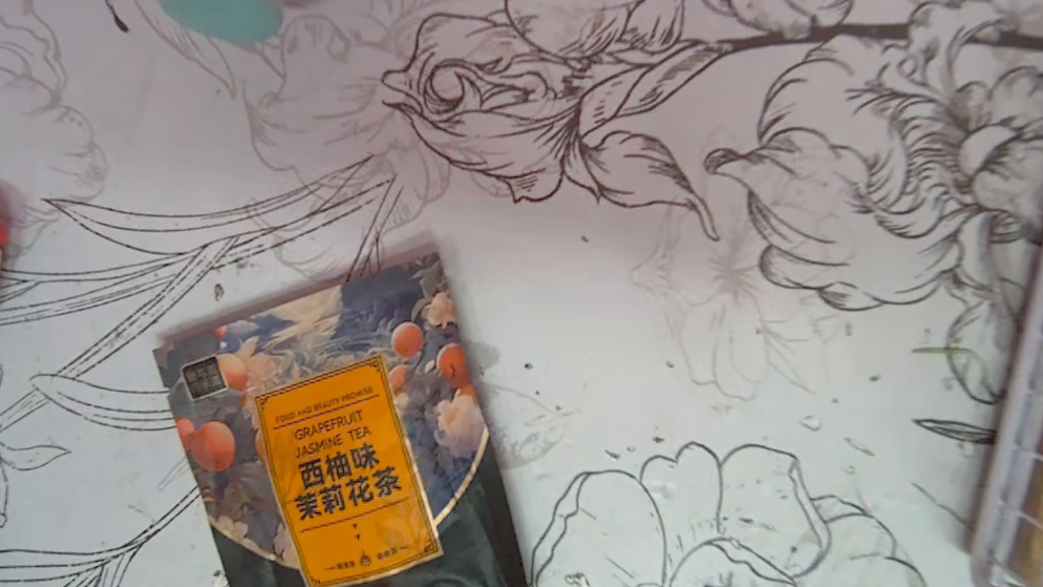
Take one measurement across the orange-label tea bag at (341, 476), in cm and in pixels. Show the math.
True size ≈ 3.7 cm
Opposite edges: (277, 498), (412, 454)
Apparent size = √((412 - 277)² + (498 - 454)²) = 142 px
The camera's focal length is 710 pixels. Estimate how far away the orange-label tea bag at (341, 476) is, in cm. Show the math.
Distance from the camera = focal length × true size / apparent size = 710 × 3.7 / 142 = 18.5 cm
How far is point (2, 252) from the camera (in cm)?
18.8
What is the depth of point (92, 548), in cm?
18.7
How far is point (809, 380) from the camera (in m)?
0.181
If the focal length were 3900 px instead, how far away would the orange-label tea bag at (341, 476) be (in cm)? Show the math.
Distance from the camera = focal length × true size / apparent size = 3900 × 3.7 / 142 = 101.6 cm
